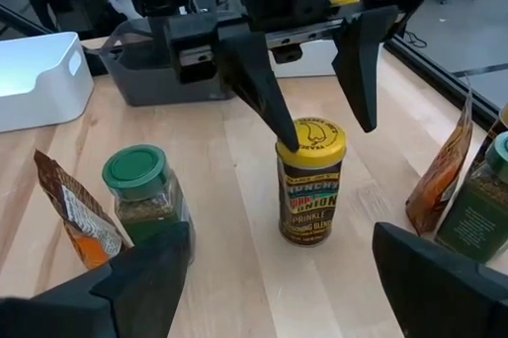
Q1. Relative to the TCP, is the yellow-lidded jar @ (309,188) off to the right? Format: JSON
A1. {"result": true}

Q2. Is the lid @ (310,132) located at the right of the gripper, in this picture? Format: JSON
A2. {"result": true}

Q3. Give the depth of the yellow-lidded jar @ (309,188) relative to the camera. [centimetres] Format: JSON
A3. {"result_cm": 23.5}

Q4. how much further forward from fingertips to the lid @ (310,132)
[centimetres] Format: JSON
A4. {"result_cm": 13.2}

Q5. In the wrist camera, up or down from the end effector centerline, how far is the lid @ (310,132) (centimetres)? Format: JSON Count down as positive.
A5. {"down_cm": -0.5}

